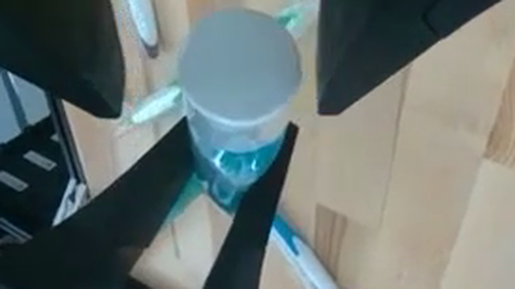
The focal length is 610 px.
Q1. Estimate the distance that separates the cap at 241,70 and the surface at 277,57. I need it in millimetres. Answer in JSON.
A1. {"estimate_mm": 7}

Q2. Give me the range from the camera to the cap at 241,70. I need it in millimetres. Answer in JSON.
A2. {"estimate_mm": 113}

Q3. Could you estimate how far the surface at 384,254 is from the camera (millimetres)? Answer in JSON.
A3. {"estimate_mm": 367}

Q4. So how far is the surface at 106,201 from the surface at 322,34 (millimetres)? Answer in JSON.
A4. {"estimate_mm": 85}

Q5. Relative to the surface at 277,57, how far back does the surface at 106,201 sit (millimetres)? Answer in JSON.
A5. {"estimate_mm": 45}

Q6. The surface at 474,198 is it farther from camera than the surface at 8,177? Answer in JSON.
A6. {"estimate": false}

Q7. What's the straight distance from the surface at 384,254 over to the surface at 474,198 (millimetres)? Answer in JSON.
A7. {"estimate_mm": 82}

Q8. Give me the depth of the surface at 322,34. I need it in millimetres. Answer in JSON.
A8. {"estimate_mm": 96}

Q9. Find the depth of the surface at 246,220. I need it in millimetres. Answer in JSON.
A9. {"estimate_mm": 159}

